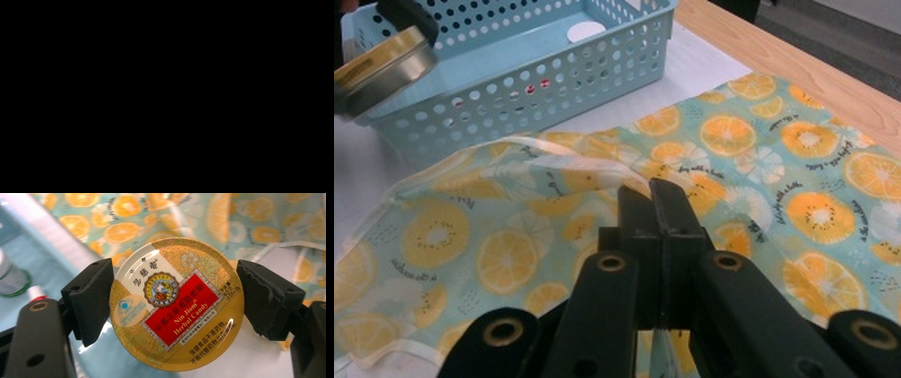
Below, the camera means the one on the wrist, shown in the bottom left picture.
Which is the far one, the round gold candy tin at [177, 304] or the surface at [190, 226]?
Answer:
Probably the surface at [190, 226].
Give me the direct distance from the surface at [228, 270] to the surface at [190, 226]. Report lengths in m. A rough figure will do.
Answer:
It's about 0.22 meters.
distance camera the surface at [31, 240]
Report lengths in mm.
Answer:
About 236 millimeters from the camera.
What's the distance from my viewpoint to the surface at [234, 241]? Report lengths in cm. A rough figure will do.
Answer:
Estimated at 28 centimeters.
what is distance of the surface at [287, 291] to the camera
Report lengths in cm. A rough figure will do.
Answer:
The surface at [287, 291] sits about 6 centimeters away.
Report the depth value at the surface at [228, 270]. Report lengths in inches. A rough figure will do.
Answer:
Close to 3 inches.
